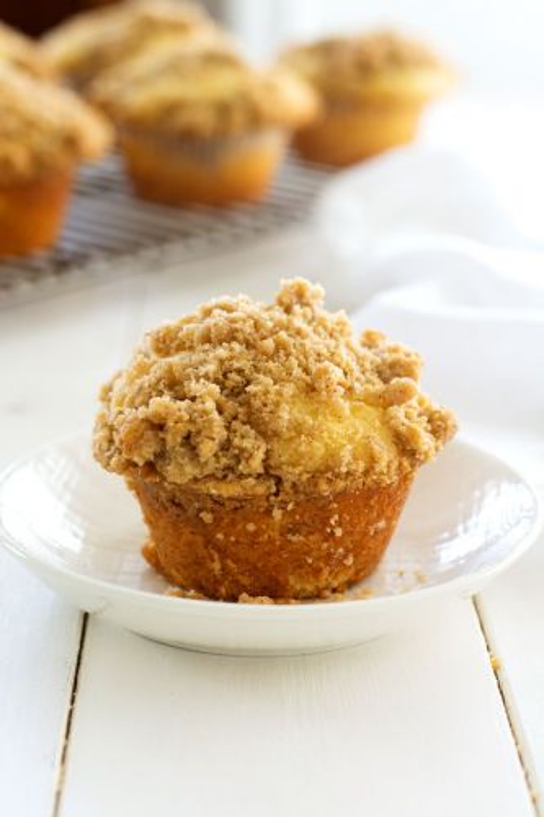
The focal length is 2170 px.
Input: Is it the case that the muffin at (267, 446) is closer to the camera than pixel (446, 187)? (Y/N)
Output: Y
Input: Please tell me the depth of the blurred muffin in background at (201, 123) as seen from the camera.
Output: approximately 84.6 cm
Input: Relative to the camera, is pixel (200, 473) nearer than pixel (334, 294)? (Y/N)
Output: Y
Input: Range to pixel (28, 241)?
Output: approximately 80.9 cm
